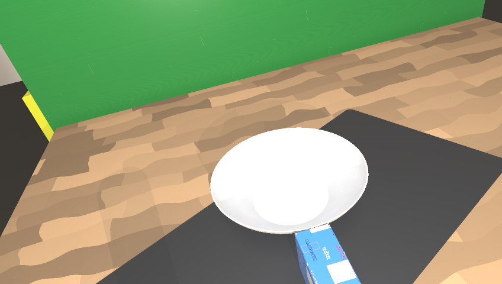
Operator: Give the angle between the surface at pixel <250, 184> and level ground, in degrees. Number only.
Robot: 37
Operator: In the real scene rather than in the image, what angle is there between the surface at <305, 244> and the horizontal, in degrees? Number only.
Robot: 0
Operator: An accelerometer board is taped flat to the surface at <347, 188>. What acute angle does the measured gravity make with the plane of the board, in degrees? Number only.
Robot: 49
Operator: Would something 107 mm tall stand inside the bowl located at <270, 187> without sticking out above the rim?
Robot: No.
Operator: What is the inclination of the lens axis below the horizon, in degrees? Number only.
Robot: 34
